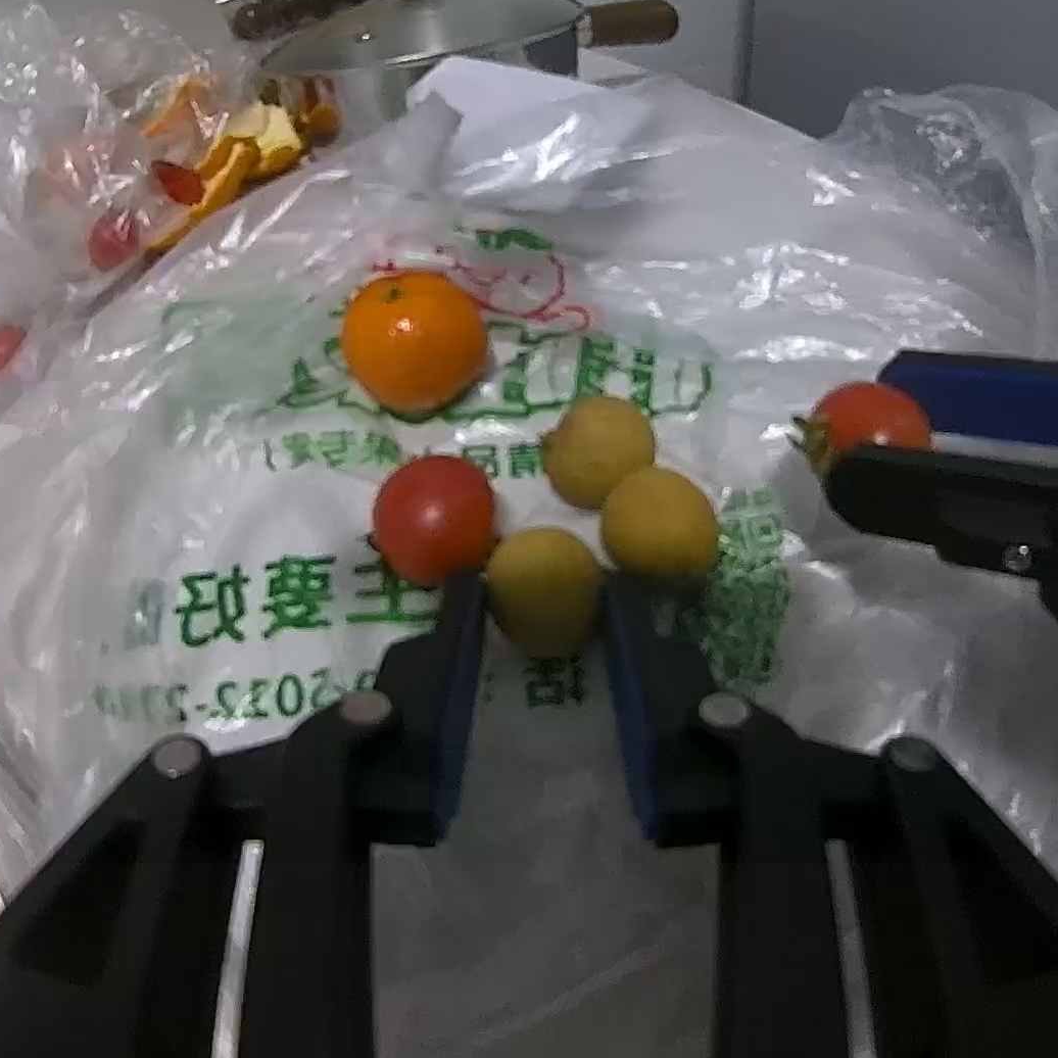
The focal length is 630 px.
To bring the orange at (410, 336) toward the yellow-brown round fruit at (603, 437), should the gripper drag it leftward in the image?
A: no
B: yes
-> A
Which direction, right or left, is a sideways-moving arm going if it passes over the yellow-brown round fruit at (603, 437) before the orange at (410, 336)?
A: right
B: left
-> B
